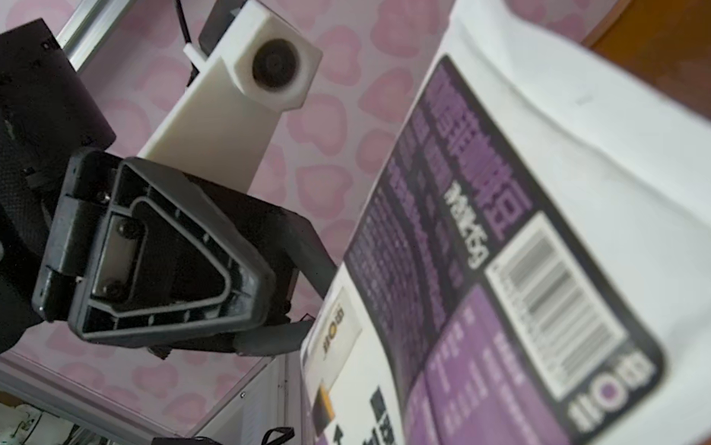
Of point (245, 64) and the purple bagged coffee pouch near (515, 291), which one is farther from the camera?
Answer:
point (245, 64)
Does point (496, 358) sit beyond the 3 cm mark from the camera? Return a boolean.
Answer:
True
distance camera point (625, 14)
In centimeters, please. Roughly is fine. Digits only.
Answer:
25
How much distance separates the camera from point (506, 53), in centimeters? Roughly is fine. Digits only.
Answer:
9
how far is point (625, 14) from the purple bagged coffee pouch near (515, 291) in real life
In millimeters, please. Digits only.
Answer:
230
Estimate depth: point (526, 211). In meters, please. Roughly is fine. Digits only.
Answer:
0.08
